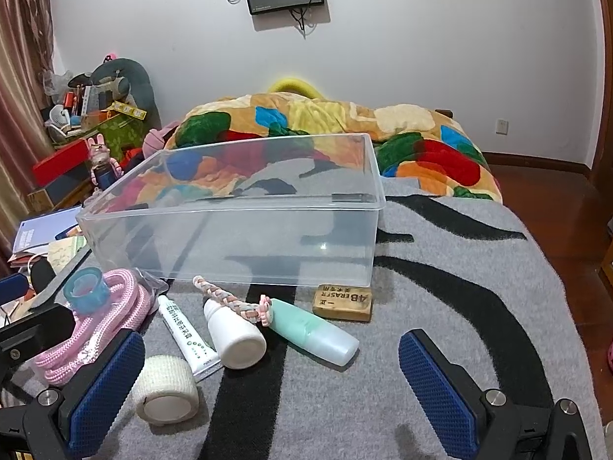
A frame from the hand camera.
Does moving the white bandage roll leftward, as the camera sees it, eat into the gap between it and the brown eraser block @ (343, 303)?
Answer: no
Say someone nudges the white bandage roll straight toward the middle of the picture. Would it slide left or right?
Answer: right
If a scanner moves across this frame left to right, which of the white bottle @ (234, 332) or the brown eraser block @ (343, 303) gets scanned earlier?
Answer: the white bottle
After turning the picture upside down, would the white bandage roll end up nearer the bottom edge than the brown eraser block @ (343, 303)?
Answer: no
With a dark bar growing down from the image's top, would the brown eraser block @ (343, 303) stay uncovered longer than the white bandage roll?
Answer: no
